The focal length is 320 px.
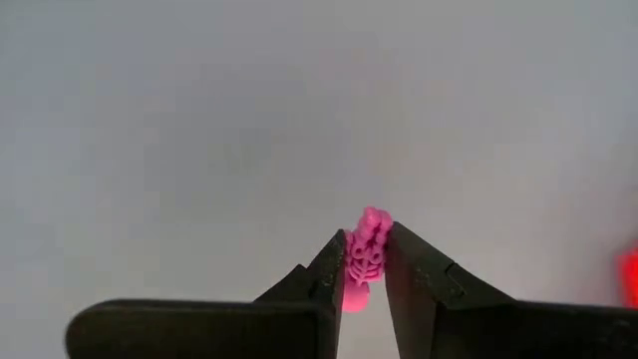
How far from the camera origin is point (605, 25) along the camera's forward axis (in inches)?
6.27

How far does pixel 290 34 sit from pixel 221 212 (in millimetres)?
84

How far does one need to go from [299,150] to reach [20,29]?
11.3 centimetres

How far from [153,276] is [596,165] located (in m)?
0.24

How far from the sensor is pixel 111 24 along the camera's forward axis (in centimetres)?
12.2

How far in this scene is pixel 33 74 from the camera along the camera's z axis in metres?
0.12

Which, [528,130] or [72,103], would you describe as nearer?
[72,103]

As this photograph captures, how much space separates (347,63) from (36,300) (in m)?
0.18

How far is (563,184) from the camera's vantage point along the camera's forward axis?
0.18 m

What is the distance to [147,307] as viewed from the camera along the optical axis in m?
0.04

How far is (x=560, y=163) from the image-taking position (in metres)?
0.18

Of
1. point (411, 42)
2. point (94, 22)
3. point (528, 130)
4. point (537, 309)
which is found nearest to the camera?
point (537, 309)

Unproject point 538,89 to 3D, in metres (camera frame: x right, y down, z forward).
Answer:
(0.110, -0.047, 0.162)

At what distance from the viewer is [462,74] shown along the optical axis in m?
0.15

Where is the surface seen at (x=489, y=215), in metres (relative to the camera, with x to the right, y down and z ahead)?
(0.092, 0.018, 0.177)

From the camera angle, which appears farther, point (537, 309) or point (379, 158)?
point (379, 158)

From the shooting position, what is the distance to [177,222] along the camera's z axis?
147 mm
